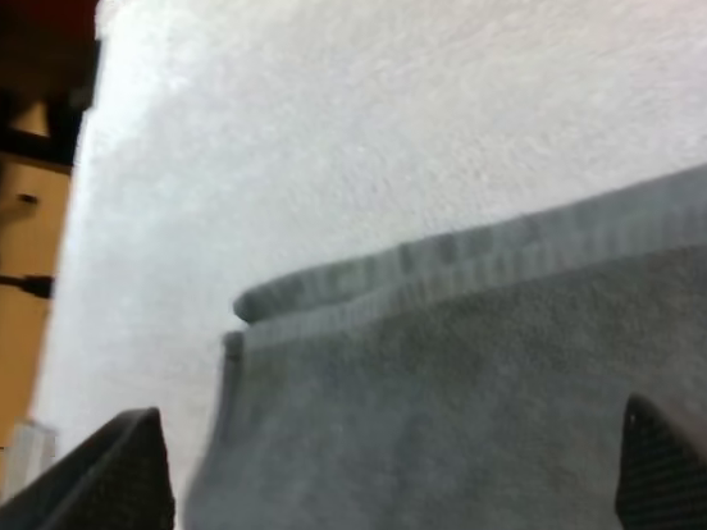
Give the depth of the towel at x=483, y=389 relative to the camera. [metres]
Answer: roughly 0.294 metres
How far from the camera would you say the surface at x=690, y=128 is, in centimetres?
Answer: roughly 25.1 centimetres
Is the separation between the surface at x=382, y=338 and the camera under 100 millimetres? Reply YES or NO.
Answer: NO
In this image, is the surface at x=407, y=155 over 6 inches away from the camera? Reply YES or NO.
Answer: YES
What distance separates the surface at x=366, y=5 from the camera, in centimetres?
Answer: roughly 39.9 centimetres
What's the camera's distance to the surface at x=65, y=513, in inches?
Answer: roughly 3.1 inches
